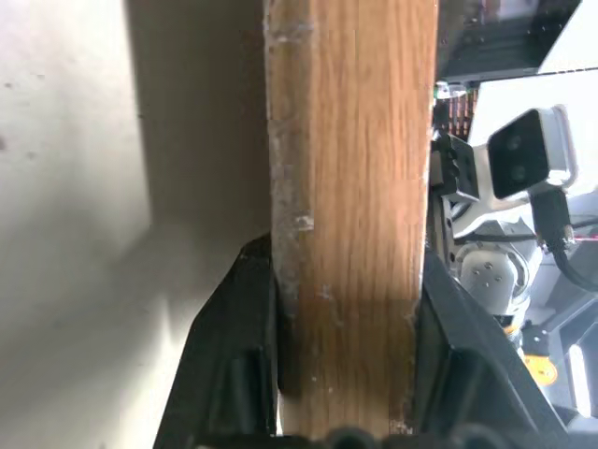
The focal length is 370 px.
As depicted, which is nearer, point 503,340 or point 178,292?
point 503,340

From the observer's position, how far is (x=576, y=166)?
0.18m

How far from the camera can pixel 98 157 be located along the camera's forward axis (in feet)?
0.24

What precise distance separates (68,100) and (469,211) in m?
0.21

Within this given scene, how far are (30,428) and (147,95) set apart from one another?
7.1cm

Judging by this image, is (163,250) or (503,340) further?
(163,250)

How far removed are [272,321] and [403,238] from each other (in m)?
0.03

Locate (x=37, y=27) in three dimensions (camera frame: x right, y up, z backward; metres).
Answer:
(-0.045, 0.034, -0.063)

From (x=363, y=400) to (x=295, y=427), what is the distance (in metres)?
0.01

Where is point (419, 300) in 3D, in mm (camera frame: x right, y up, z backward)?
(21, -13, -64)

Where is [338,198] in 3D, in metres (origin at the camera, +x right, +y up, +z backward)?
(0.006, 0.004, -0.060)

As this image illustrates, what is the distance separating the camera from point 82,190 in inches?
2.80

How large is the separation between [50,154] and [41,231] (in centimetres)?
1.4

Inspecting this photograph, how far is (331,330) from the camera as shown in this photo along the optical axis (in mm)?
65

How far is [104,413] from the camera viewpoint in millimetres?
78

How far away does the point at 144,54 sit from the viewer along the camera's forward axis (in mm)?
85

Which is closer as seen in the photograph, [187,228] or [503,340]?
[503,340]

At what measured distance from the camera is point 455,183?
20.0 cm

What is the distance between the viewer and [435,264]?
0.242 ft

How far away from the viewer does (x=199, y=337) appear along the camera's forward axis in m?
0.06

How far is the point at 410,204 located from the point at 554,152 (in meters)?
0.16
